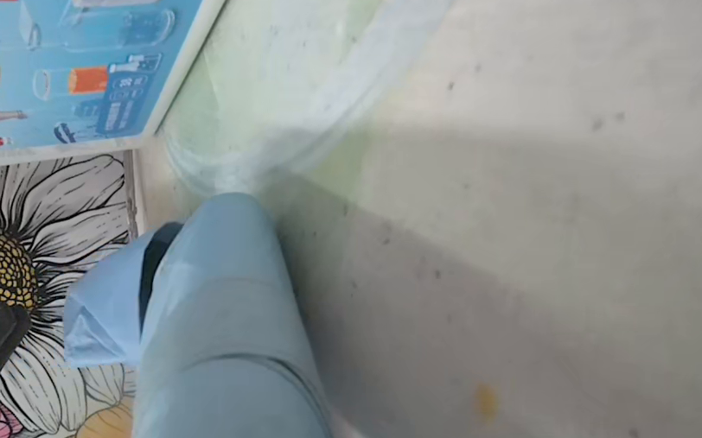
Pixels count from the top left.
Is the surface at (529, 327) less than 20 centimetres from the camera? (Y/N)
Y
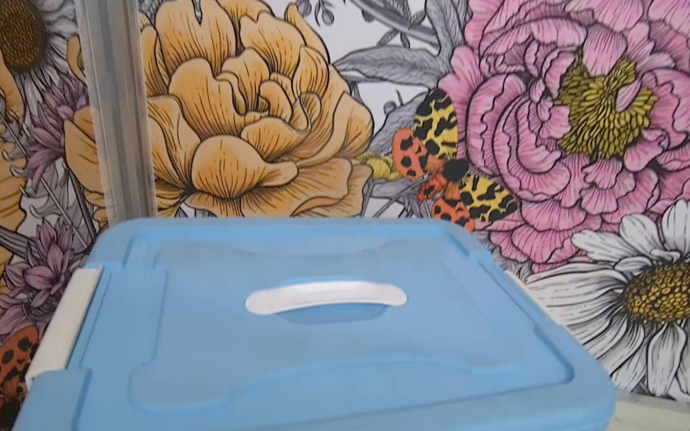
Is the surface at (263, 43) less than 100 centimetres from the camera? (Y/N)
Y
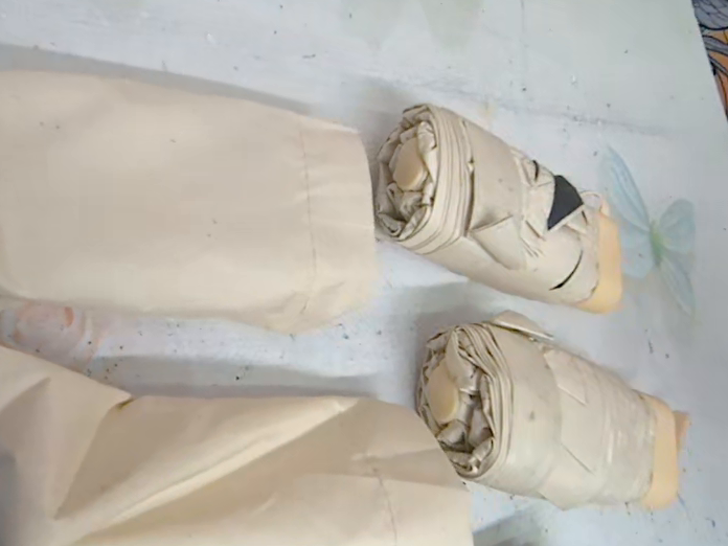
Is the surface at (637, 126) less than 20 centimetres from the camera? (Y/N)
N
